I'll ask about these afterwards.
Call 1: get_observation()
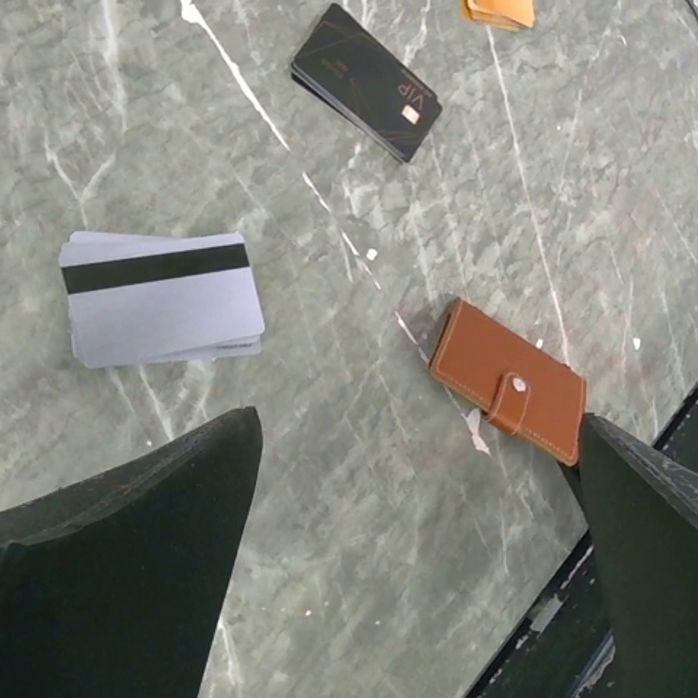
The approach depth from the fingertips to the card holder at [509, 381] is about 0.148m.
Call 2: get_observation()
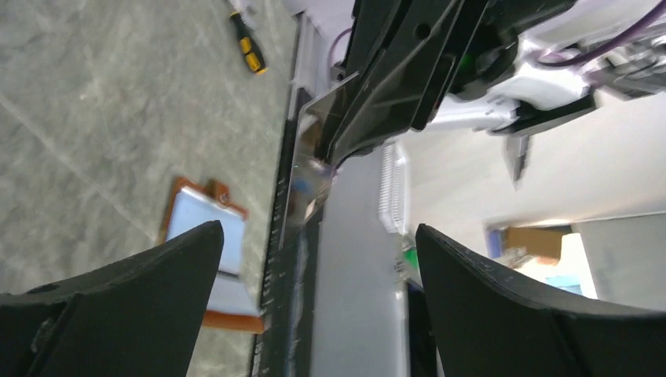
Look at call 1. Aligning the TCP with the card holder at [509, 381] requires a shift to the right.
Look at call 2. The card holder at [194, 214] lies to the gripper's left.
